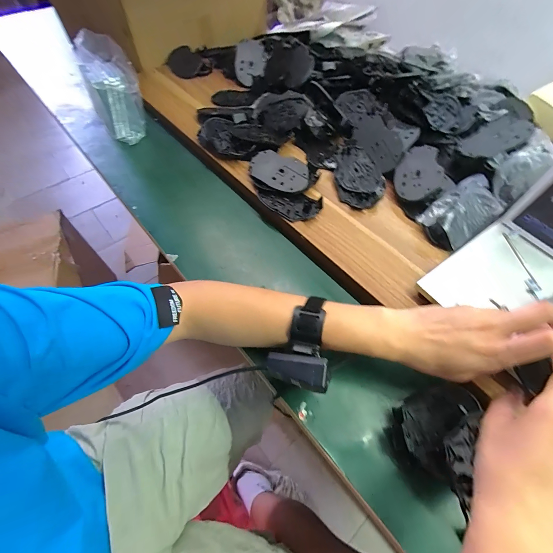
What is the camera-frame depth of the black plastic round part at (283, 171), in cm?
49.1
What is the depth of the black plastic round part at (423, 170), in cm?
48.7
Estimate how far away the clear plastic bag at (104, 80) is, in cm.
55.5
